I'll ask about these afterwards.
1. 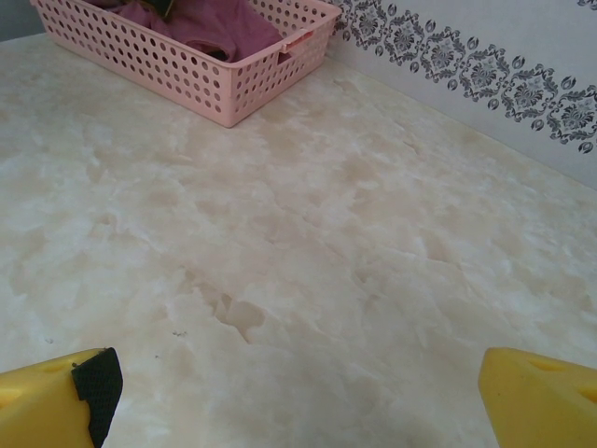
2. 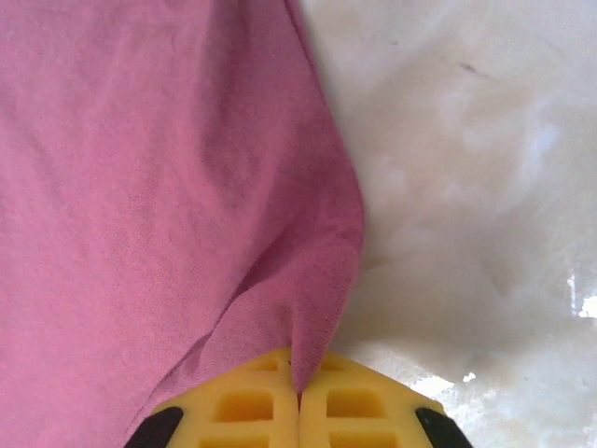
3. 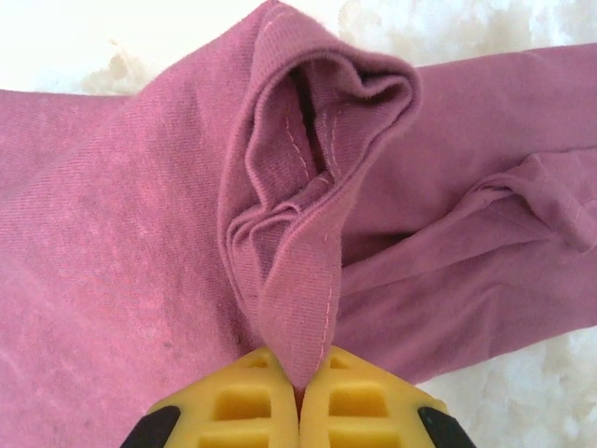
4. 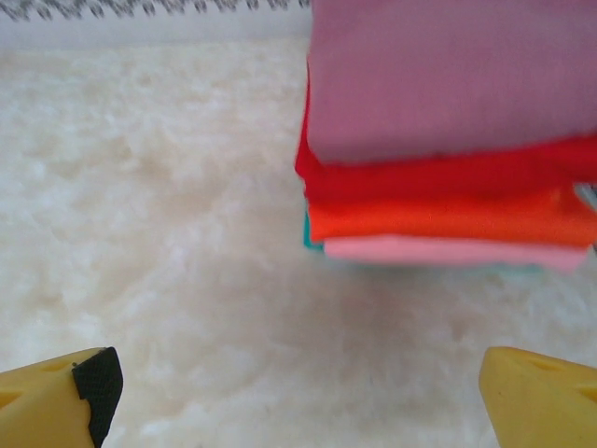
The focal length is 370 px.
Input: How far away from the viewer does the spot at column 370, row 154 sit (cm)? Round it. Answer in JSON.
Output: {"value_cm": 18}
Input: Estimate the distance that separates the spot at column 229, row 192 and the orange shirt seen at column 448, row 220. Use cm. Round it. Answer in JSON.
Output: {"value_cm": 17}
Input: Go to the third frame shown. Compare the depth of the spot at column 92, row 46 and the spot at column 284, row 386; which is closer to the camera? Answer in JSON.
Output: {"value": "spot at column 284, row 386"}
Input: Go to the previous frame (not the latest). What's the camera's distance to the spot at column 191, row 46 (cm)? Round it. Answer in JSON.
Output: {"value_cm": 17}
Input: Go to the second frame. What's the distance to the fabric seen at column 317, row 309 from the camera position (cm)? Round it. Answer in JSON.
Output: {"value_cm": 9}
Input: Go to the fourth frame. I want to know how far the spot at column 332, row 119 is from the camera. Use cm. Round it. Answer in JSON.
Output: {"value_cm": 18}
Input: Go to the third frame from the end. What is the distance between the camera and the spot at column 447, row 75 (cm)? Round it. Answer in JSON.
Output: {"value_cm": 8}
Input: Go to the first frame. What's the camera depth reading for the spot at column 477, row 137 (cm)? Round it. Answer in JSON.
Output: {"value_cm": 50}
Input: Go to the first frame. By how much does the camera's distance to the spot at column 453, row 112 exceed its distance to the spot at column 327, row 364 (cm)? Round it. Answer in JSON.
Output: {"value_cm": 25}
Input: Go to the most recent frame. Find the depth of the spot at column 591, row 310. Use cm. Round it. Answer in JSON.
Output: {"value_cm": 23}
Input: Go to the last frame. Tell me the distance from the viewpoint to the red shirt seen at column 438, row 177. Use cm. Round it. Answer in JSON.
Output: {"value_cm": 20}
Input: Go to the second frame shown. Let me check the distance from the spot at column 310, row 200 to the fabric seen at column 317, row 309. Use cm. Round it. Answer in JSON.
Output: {"value_cm": 3}
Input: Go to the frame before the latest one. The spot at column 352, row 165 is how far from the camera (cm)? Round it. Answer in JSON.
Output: {"value_cm": 7}
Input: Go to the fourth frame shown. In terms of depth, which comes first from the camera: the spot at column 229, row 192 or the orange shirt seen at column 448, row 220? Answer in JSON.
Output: {"value": "orange shirt seen at column 448, row 220"}
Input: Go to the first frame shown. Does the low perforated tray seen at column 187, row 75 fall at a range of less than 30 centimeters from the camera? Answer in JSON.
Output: {"value": false}
